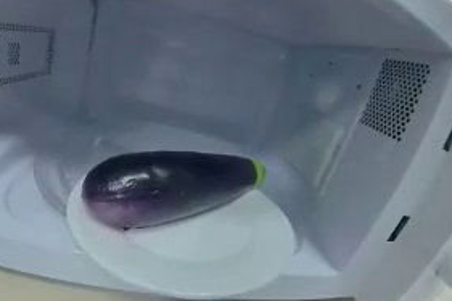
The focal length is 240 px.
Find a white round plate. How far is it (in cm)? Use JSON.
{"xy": [193, 250], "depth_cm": 14.6}
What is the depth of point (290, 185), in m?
0.261
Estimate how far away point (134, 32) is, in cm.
28.6
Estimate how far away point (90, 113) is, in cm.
32.2
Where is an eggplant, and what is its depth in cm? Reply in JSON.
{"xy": [169, 184], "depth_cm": 14.1}
